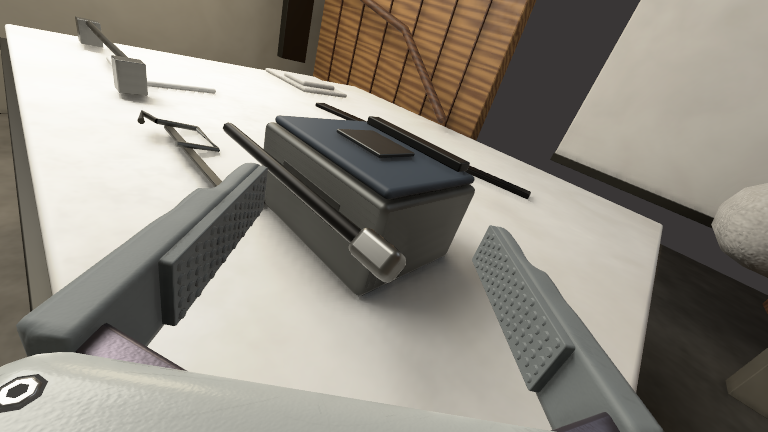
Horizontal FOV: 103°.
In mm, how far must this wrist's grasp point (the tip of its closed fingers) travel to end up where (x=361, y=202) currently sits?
217

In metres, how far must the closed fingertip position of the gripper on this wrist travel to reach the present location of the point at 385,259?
0.118

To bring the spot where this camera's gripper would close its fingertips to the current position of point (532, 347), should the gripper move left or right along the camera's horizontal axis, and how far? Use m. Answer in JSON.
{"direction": "right", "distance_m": 0.051}

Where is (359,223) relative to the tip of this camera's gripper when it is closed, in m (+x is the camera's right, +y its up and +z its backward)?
(-0.027, -0.008, -0.223)

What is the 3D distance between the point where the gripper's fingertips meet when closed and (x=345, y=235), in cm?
17.2

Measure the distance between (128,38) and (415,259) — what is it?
9.390ft

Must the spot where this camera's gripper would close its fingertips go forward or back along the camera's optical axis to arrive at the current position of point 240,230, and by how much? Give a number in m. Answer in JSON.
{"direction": "back", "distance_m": 0.029}

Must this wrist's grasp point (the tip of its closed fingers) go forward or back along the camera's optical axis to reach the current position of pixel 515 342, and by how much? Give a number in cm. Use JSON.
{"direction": "back", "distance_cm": 3.8}

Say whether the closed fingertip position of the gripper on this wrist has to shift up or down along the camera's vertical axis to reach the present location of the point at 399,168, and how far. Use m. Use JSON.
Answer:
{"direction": "up", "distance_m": 0.065}

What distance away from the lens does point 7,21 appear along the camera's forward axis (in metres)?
1.804

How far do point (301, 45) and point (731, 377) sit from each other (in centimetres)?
359.2

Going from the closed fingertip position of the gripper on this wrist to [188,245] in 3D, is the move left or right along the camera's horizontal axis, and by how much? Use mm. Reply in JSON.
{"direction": "left", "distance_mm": 48}

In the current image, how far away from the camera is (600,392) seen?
0.078 meters

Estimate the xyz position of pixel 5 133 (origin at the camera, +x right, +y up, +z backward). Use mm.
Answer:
(-2197, 479, -1791)

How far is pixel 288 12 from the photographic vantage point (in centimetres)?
243.2

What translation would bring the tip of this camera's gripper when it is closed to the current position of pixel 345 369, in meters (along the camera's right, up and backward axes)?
(-0.036, -0.155, -0.166)

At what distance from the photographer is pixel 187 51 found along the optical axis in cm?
245.8

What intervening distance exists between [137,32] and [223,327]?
2.856 metres

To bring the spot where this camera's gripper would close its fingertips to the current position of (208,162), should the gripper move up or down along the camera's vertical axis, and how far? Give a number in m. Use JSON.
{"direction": "up", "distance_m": 0.102}

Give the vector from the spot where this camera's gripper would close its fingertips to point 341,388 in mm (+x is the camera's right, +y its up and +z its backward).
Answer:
(-38, -164, -148)
